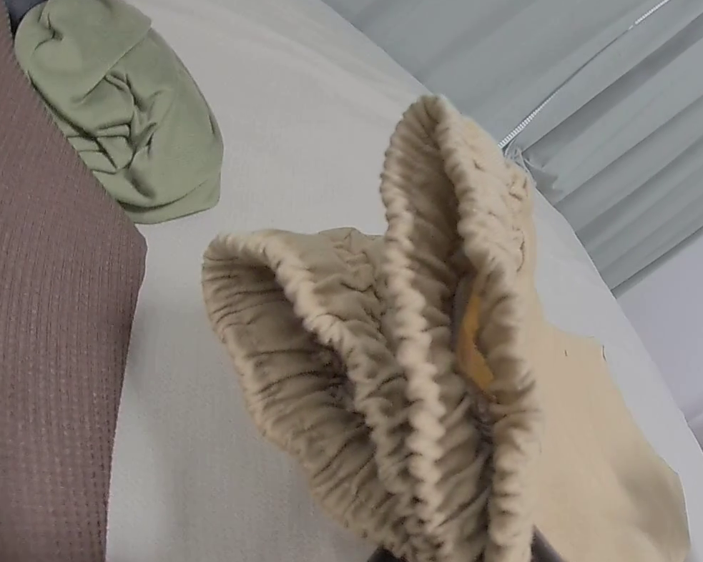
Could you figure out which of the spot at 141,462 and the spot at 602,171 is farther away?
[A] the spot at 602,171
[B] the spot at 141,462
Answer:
[A]
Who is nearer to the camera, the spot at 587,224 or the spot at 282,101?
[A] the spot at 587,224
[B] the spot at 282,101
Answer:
[B]
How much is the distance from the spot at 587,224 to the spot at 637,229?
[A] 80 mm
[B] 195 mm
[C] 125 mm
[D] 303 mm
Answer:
[D]
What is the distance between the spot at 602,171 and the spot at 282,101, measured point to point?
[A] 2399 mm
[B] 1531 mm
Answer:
[B]
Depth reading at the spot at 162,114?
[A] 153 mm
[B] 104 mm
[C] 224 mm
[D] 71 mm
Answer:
[A]
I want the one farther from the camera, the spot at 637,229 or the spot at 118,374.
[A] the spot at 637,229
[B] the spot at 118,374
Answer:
[A]
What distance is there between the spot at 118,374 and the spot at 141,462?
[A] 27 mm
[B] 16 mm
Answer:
[A]
